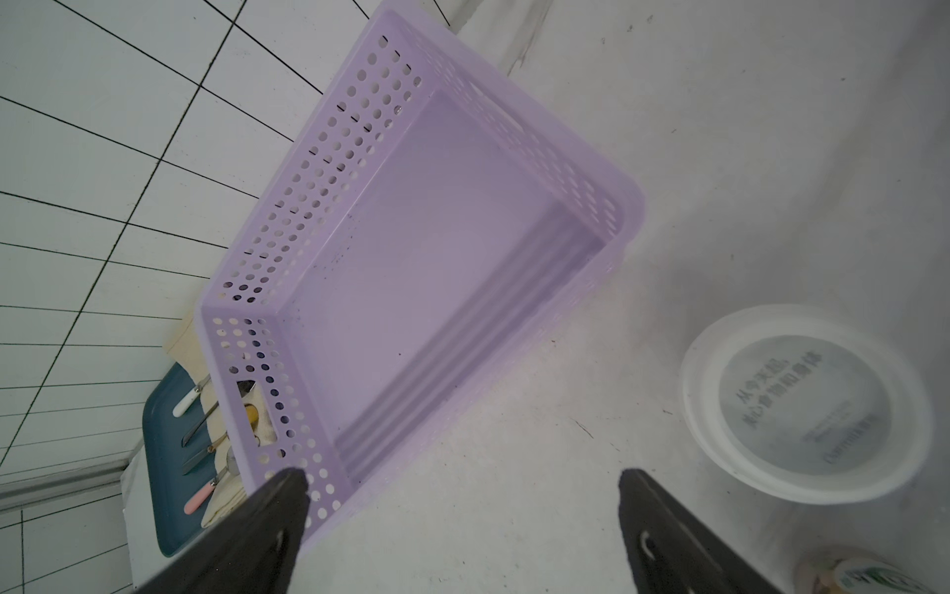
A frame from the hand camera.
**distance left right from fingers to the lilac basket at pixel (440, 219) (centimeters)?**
The lateral shift required before the jaws line up with the lilac basket at pixel (440, 219) is 2.2 centimeters left.

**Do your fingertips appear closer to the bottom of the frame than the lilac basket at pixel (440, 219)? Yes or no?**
Yes.

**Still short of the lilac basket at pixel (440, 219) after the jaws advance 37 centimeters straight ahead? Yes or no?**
No.

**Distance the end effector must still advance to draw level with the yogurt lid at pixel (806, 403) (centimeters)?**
Along the tool axis, the yogurt lid at pixel (806, 403) sits beyond the tool tip by 3.8 centimeters.

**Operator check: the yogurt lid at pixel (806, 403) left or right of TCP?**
Aligning the TCP with the yogurt lid at pixel (806, 403) requires a shift to the right.

